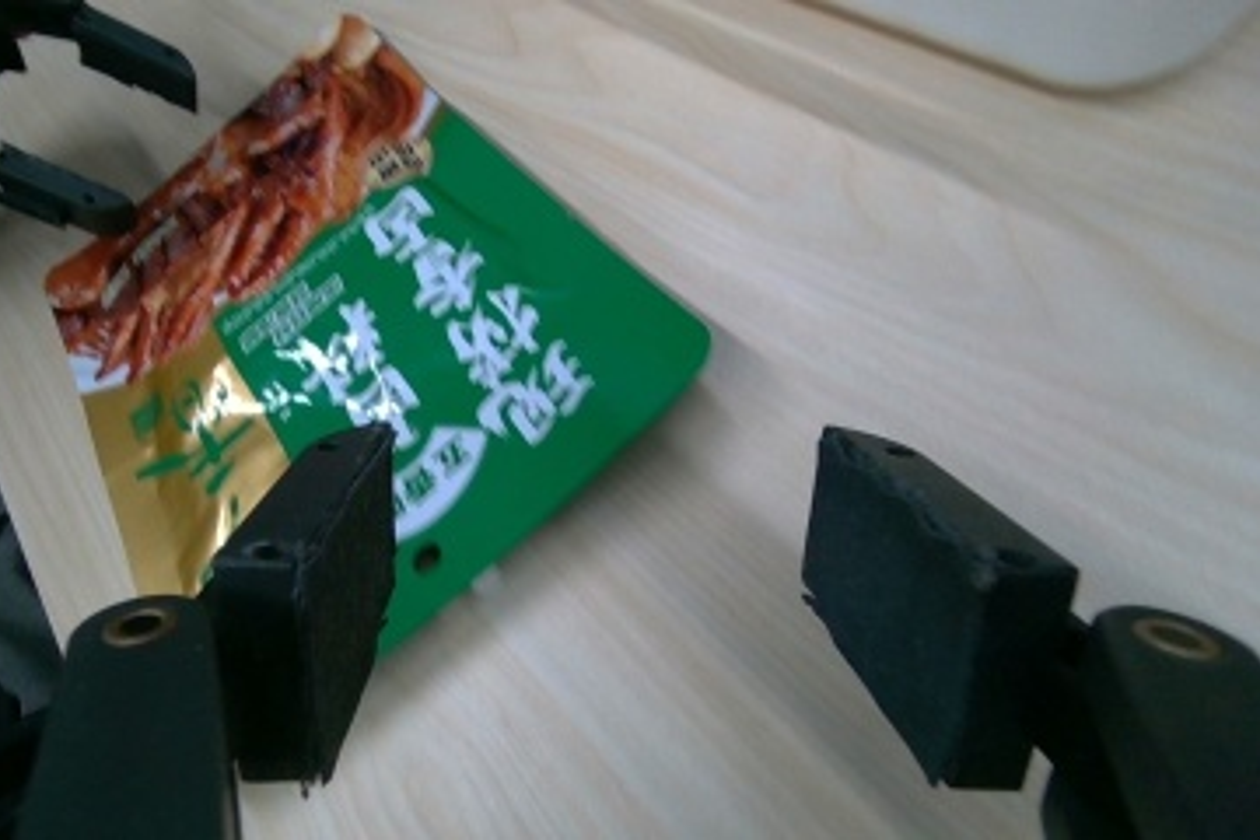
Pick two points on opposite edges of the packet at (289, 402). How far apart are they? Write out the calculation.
True span ≈ 16.1 cm
Edge pixels: (128, 542), (538, 187)
Apparent span = √((538 - 128)² + (542 - 187)²) = 542 px
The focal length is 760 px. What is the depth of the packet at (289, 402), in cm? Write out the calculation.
Distance = focal length × true span / apparent span = 760 × 16.1 / 542 = 22.6 cm
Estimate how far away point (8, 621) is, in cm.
33.8
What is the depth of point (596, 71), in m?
0.24
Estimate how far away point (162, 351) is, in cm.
25.2
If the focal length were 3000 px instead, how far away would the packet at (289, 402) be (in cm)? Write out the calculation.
Distance = focal length × true span / apparent span = 3000 × 16.1 / 542 = 89.1 cm
